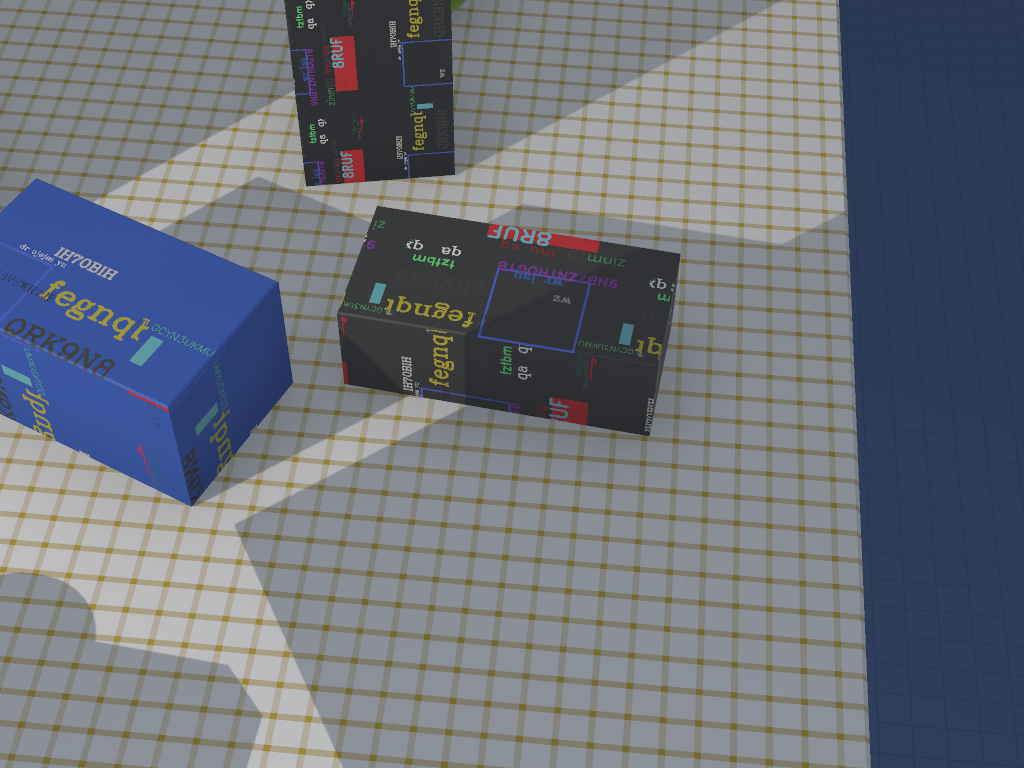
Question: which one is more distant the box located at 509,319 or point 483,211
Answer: point 483,211

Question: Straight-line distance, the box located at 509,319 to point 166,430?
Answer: 14.6 cm

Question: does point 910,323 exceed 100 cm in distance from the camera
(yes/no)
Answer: yes

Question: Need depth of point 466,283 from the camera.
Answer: 70.1 cm

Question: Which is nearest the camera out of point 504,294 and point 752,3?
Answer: point 504,294

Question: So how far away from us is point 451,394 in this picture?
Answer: 71.6 cm

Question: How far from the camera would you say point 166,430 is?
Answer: 64.8 cm

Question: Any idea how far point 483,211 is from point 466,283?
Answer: 10.2 cm

